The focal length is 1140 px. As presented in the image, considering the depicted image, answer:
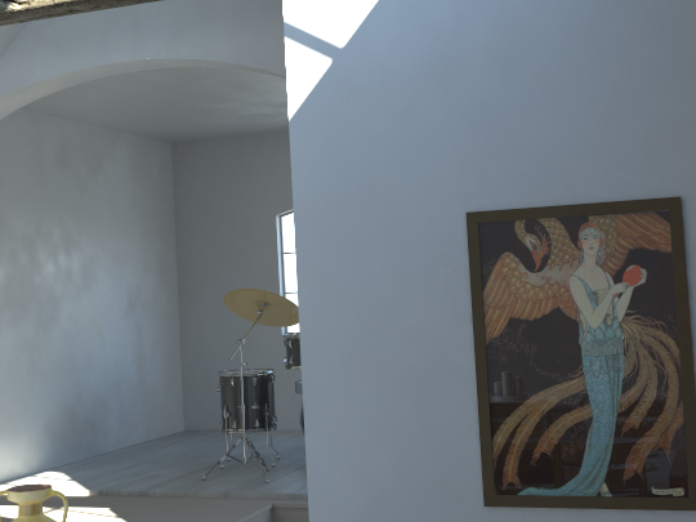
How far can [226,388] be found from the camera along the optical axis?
8949mm

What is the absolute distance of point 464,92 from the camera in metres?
4.17

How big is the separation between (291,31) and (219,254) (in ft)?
23.8

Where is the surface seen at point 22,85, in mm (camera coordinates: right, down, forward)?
(-1811, -975, 6248)

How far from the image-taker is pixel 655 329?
13.0 ft

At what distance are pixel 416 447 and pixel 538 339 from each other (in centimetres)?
60

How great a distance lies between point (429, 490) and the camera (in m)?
4.19

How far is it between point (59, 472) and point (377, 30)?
5.92 m

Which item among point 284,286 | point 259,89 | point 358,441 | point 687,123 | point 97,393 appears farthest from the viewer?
point 284,286

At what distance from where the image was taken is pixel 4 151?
29.2ft

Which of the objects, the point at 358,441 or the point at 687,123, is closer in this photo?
the point at 687,123

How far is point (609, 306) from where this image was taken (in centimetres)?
400

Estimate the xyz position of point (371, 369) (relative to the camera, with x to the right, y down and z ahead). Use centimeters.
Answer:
(9, 40, 427)

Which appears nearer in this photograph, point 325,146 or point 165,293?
point 325,146

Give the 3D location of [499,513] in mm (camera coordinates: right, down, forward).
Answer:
(533, 891, 4113)

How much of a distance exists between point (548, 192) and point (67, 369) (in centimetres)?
645

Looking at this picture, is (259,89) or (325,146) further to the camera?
(259,89)

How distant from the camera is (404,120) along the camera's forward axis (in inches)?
167

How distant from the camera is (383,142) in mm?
4260

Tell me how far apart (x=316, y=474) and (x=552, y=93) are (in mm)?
1651

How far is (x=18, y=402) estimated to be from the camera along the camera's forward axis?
351 inches

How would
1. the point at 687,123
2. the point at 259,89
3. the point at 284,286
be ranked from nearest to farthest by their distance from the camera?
the point at 687,123, the point at 259,89, the point at 284,286

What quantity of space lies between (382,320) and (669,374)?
3.35 ft
